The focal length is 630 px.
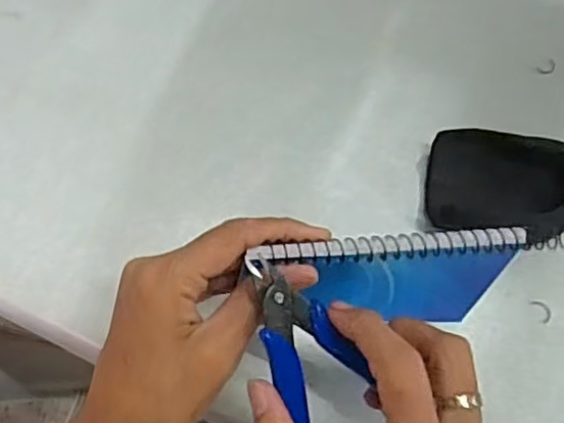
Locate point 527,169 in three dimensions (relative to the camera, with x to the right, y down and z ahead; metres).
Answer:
(0.138, -0.025, 0.389)

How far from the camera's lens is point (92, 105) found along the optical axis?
0.391m

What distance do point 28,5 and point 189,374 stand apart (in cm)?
29.4

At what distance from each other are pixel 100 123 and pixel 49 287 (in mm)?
109

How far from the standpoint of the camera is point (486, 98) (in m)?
0.426

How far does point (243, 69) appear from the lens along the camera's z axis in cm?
41.5

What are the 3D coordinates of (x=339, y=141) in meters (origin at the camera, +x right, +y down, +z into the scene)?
(0.034, -0.044, 0.402)

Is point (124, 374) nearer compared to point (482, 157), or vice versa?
point (124, 374)

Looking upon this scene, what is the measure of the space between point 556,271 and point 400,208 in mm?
93

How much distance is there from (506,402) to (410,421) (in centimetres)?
14.2

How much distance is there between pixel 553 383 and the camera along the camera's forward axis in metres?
0.371

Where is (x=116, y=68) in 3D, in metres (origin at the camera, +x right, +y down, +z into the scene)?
(-0.110, -0.094, 0.402)

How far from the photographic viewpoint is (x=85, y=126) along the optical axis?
385 millimetres

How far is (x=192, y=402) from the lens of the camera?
272 millimetres

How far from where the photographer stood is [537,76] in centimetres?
44.1

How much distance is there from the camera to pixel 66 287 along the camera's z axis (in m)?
0.351

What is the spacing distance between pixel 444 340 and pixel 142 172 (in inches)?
7.92

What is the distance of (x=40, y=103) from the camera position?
15.40 inches

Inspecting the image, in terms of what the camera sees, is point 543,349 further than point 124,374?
Yes

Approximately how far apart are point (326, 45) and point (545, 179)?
156 millimetres
